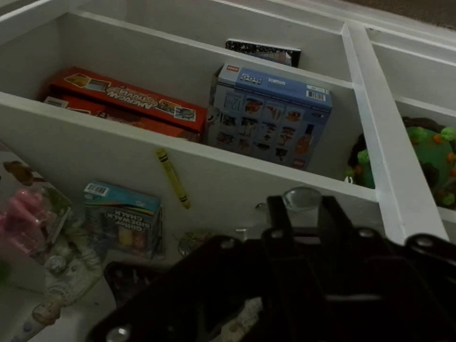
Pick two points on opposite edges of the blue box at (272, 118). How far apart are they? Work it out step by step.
Physical size ≈ 19.5 cm
Endpoints: (210, 102), (322, 131)
Size in pixels = √((322 - 210)² + (131 - 102)²) = 116 px
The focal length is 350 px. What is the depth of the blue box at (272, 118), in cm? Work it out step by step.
Depth = focal length · physical size / size in pixels = 350 · 19.5 / 116 = 58.8 cm
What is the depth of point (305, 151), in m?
0.613
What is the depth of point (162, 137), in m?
0.384
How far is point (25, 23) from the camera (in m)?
0.482
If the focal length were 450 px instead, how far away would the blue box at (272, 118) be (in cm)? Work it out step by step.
Depth = focal length · physical size / size in pixels = 450 · 19.5 / 116 = 75.6 cm
